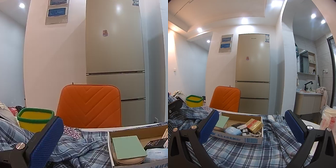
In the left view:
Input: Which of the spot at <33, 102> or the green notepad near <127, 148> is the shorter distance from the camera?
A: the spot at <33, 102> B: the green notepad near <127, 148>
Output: B
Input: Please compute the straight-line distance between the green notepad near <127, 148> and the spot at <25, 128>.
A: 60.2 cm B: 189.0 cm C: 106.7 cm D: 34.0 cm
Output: D
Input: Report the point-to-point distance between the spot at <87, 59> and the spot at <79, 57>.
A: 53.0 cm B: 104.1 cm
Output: A
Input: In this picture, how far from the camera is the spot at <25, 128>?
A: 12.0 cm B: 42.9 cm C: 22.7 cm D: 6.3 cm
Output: B
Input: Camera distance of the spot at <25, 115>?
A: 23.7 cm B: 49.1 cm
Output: B
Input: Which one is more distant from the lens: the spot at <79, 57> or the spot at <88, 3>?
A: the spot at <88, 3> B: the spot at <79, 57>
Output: B
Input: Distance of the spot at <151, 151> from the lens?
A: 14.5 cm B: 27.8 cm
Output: B
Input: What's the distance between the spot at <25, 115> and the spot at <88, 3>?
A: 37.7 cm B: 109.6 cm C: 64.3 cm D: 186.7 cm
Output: B
